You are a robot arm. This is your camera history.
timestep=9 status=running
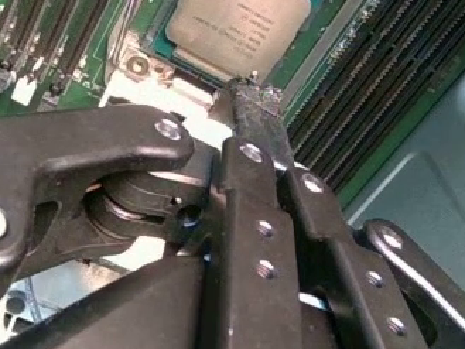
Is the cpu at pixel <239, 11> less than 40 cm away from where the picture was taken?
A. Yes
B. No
A
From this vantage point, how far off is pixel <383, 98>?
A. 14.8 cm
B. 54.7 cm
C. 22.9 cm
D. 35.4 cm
C
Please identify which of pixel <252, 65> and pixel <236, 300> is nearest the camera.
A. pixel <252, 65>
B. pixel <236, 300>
B
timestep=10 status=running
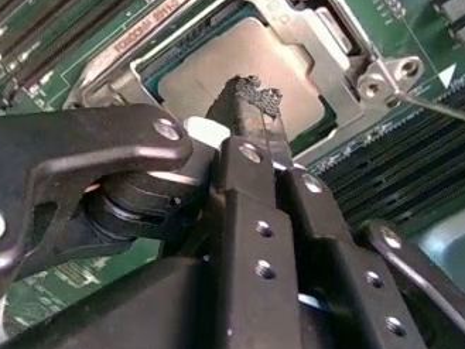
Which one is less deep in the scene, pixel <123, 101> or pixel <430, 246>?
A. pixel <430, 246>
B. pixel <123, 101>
B
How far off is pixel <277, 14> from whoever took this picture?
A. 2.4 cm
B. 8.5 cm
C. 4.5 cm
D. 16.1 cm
D
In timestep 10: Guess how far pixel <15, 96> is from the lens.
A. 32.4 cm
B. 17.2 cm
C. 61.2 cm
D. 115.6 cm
B
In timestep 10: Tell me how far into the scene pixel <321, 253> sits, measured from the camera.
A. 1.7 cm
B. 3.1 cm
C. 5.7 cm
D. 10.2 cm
D
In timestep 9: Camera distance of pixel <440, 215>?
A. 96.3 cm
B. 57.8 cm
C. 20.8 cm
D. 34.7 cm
C
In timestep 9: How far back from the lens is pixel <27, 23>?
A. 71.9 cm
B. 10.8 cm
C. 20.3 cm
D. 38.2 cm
C
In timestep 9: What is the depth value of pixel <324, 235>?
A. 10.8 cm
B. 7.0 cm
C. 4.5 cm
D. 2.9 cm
A
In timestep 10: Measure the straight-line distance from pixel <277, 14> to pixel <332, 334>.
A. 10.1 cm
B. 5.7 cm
A
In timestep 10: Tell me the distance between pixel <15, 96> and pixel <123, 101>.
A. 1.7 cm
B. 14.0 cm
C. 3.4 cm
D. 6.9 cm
C
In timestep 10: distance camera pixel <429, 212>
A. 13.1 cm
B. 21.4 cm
B
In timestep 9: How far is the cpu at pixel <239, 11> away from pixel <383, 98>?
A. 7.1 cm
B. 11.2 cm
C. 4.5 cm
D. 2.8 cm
A
